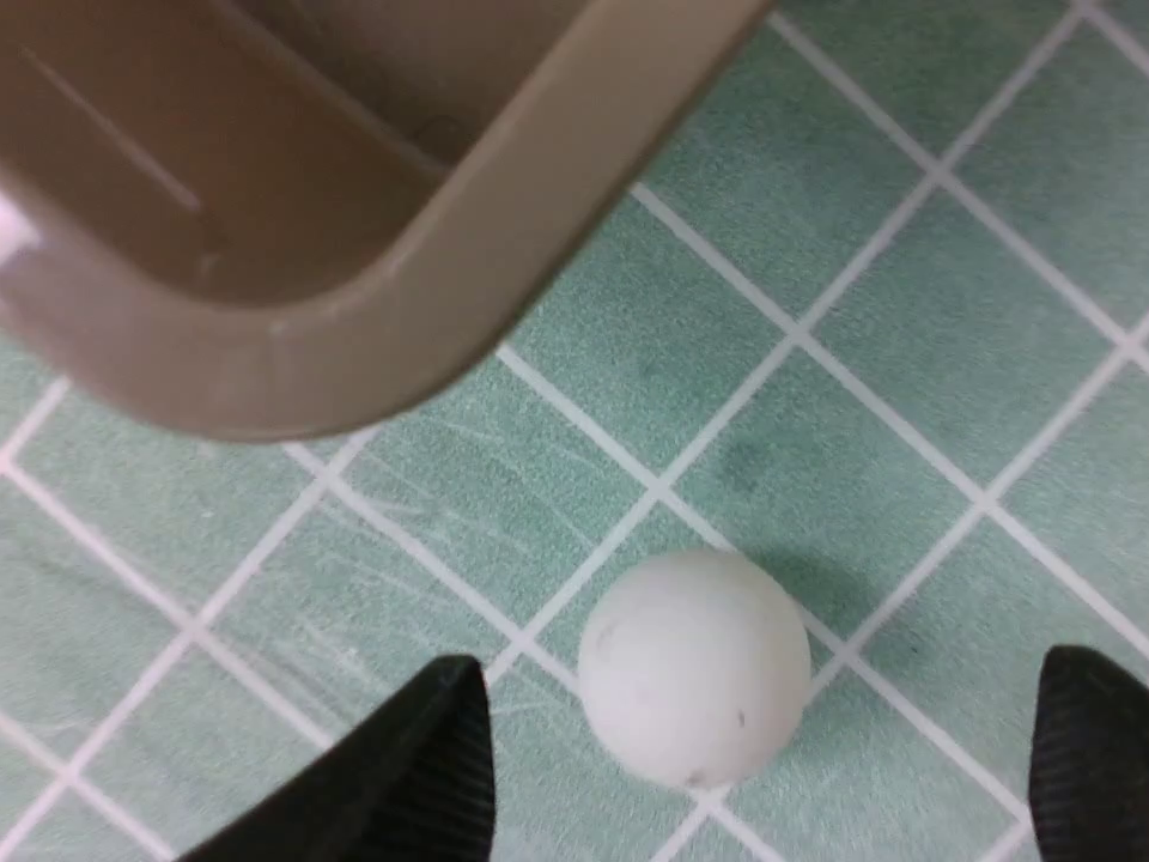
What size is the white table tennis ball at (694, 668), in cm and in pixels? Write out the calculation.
True size ≈ 3.8 cm
Edges: (694, 551), (694, 787)
Size in the image = 787 - 551 = 236 px
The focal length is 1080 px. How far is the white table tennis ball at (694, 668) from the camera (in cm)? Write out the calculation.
Distance from the camera = focal length × true size / size in the image = 1080 × 3.8 / 236 = 17.4 cm
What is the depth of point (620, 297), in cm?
20.2
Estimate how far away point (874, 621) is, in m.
0.209
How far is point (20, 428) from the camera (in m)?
0.203
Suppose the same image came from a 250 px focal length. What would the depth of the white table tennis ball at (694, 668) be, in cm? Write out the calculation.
Distance from the camera = focal length × true size / size in the image = 250 × 3.8 / 236 = 4.0 cm
